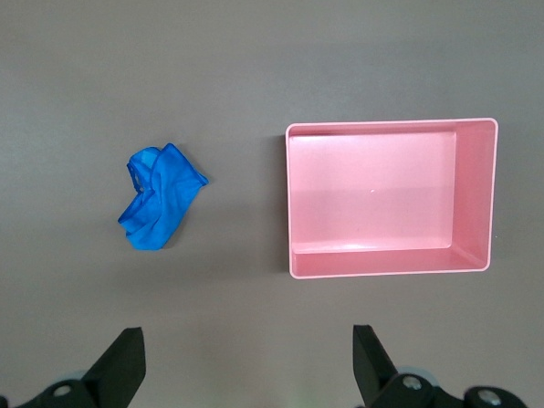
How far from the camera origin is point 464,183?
23.94 inches

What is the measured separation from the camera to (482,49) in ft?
1.958

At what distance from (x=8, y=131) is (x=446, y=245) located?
0.812 m

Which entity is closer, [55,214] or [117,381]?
[117,381]

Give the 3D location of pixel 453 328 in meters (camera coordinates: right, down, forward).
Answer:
(0.349, 0.239, 0.673)

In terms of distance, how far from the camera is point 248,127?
616mm

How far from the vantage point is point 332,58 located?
0.598 meters

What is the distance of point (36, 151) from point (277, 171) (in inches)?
16.80

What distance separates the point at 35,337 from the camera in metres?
0.673

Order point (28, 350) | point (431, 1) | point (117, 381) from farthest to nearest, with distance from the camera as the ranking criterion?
point (28, 350)
point (431, 1)
point (117, 381)

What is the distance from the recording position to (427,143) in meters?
0.620

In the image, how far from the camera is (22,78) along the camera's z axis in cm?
60.1

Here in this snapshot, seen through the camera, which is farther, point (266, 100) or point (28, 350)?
point (28, 350)

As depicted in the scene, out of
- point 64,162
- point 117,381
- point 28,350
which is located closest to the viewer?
point 117,381

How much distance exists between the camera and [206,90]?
60.7 cm

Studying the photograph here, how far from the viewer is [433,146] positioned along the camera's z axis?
24.44 inches

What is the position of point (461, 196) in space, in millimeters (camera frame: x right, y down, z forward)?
(332, -13, 615)

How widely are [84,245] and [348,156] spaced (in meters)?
0.507

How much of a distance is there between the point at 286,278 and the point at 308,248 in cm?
7.1

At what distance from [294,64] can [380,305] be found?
465mm

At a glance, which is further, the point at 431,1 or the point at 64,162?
the point at 64,162

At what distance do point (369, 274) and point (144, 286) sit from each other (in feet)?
1.337

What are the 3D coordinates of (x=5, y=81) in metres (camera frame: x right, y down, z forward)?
(-0.457, -0.210, 0.602)
